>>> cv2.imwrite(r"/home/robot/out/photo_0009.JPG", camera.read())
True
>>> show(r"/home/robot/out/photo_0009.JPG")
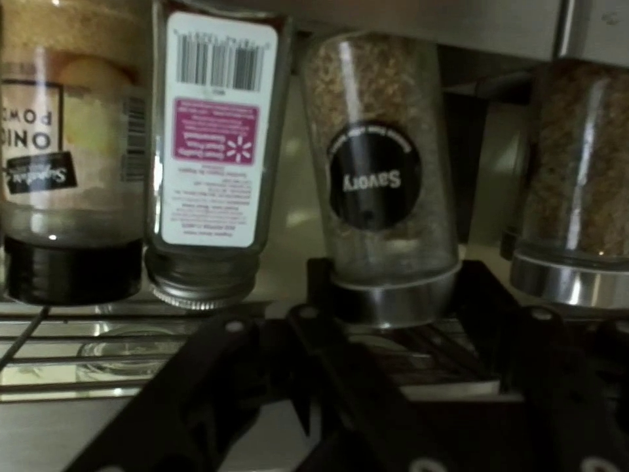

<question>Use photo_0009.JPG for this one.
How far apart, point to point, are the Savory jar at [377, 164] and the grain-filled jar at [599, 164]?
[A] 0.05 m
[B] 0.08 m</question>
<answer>B</answer>
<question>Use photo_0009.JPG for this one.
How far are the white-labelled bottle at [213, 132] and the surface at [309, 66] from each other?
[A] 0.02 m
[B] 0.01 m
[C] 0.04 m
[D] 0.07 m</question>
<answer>C</answer>
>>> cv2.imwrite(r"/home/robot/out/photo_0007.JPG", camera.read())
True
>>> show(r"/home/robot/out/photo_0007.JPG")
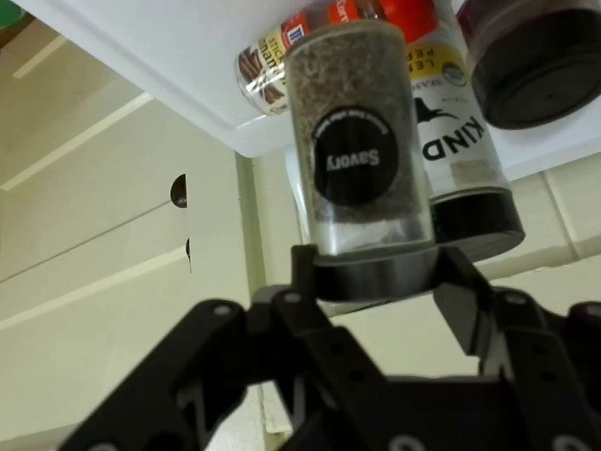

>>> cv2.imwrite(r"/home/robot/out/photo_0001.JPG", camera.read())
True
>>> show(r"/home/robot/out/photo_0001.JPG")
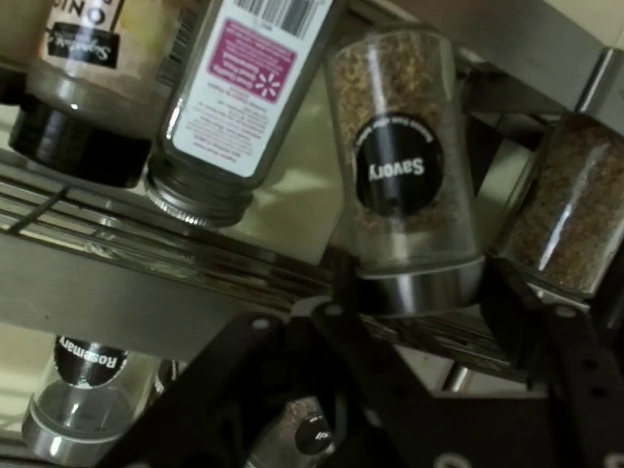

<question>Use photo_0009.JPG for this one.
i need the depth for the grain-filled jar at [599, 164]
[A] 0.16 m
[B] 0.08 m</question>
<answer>A</answer>
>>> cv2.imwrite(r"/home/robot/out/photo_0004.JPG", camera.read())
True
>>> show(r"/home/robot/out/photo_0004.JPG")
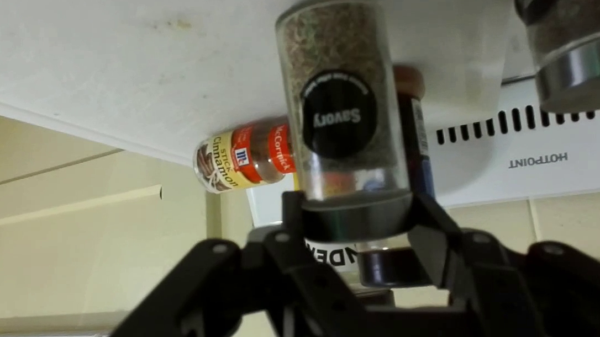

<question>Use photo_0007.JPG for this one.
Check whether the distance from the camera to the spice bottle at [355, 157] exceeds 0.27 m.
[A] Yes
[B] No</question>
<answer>B</answer>
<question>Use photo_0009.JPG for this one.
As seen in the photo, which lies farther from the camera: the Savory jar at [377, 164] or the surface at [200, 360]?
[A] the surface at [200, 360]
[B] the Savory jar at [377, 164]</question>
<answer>B</answer>
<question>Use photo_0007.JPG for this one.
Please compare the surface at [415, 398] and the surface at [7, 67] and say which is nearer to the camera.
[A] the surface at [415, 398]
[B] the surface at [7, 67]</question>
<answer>A</answer>
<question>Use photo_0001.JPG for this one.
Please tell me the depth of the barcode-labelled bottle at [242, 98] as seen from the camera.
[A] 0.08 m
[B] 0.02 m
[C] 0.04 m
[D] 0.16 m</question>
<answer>D</answer>
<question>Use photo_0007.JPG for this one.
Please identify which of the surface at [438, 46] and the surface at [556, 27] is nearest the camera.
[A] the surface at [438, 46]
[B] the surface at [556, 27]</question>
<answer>B</answer>
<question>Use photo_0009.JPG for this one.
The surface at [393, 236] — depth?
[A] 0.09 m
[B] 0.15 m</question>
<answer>B</answer>
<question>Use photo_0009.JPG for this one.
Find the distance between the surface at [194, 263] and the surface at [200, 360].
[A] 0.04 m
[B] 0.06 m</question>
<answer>B</answer>
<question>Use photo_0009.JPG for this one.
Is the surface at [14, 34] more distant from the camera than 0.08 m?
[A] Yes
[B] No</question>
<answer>A</answer>
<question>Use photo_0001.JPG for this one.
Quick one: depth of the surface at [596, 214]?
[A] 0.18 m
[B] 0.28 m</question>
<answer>A</answer>
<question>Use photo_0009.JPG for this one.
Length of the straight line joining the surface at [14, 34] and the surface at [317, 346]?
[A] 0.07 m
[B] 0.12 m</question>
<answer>B</answer>
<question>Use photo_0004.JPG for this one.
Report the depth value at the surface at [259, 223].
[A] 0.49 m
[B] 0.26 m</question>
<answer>A</answer>
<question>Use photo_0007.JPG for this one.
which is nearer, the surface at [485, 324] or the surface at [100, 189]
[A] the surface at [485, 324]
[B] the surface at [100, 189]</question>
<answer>A</answer>
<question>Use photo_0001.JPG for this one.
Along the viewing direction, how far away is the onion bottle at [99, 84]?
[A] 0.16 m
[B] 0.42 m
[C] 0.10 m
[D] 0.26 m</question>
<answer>A</answer>
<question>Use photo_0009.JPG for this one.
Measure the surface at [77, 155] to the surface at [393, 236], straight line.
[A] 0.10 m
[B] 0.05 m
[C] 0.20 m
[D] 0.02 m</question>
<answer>A</answer>
